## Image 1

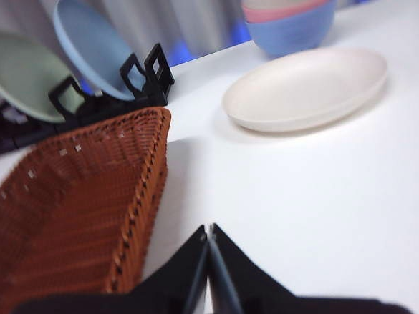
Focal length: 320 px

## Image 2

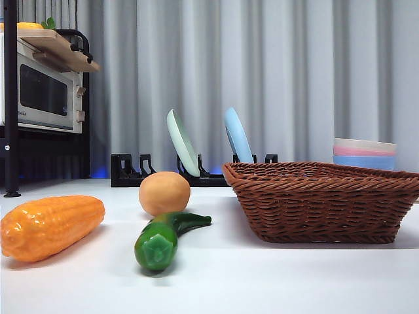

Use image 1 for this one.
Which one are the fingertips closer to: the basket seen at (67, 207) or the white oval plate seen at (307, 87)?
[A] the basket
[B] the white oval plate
A
